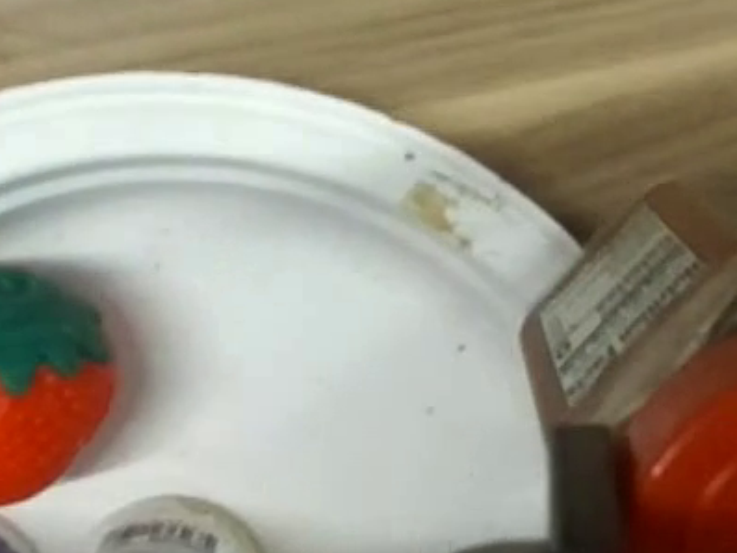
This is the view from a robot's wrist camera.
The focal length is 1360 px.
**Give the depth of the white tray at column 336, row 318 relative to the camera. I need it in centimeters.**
about 28.9 centimetres

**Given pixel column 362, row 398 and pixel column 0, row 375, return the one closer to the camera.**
pixel column 0, row 375

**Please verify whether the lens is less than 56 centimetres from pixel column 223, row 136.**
yes

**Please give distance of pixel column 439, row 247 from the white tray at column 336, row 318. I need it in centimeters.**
about 3.1 centimetres

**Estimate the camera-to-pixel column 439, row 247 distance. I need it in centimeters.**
about 27.1 centimetres

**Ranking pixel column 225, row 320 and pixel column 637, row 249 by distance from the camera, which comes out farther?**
pixel column 225, row 320

